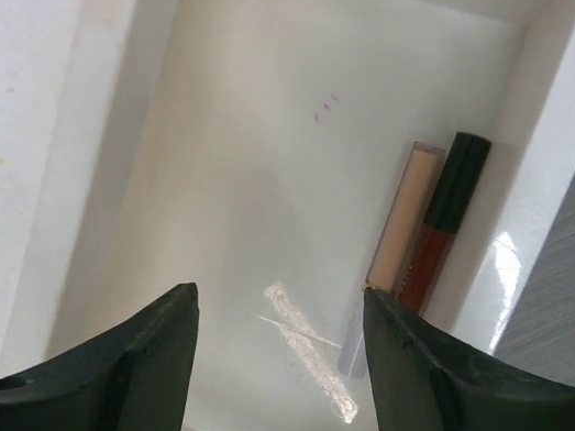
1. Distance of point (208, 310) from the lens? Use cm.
23.1 centimeters
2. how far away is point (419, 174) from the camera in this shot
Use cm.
18.8 centimeters
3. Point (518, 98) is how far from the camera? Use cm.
15.9 centimeters
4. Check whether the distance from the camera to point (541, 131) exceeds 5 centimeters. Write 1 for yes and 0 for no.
1
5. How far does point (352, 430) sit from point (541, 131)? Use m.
0.162 meters
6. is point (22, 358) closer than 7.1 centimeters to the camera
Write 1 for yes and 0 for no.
0
